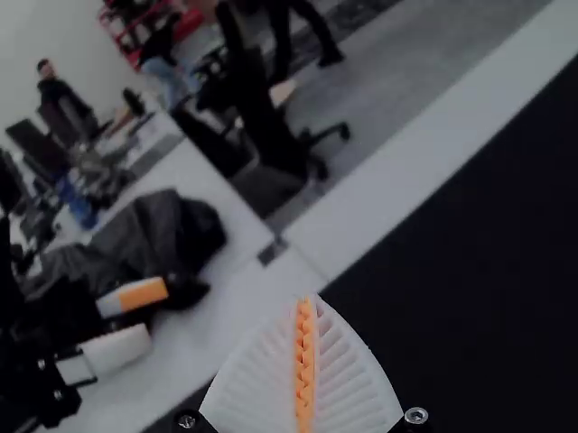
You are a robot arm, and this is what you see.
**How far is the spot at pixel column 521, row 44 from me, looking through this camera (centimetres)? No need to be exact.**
73cm

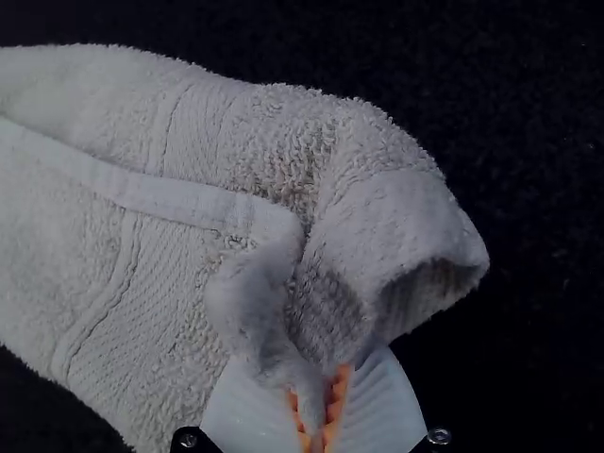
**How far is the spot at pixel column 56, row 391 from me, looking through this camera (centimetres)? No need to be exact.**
15cm

